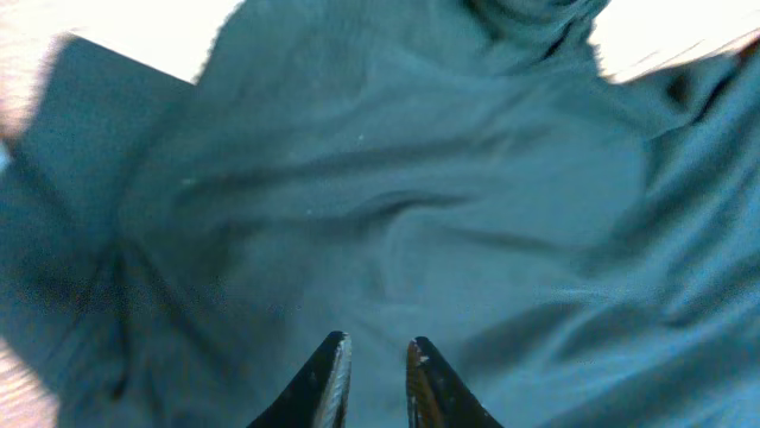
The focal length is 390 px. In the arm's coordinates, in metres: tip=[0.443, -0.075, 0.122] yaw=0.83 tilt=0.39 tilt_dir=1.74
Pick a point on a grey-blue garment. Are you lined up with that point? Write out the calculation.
Grey-blue garment: at (399, 183)
Spot straight below the gripper: (322, 240)
Error right in the image ≈ 0.045 m
Error up in the image ≈ 0.032 m
Image right, in the arm's axes = (cos(yaw), sin(yaw)) = (cos(0.83), sin(0.83)) = (0.675, 0.738)
Image up, in the arm's axes = (-sin(yaw), cos(yaw)) = (-0.738, 0.675)
Move = error right × image right + error up × image up = 0.045 × (0.675, 0.738) + 0.032 × (-0.738, 0.675) = (0.007, 0.055) m
Goal = tip + move = (0.443, -0.075) + (0.007, 0.055) = (0.450, -0.020) m
Distance to move = √(0.007² + 0.055²) = 0.055 m
Lined up (within 0.02 m)? 0.055 ≥ 0.02, so no
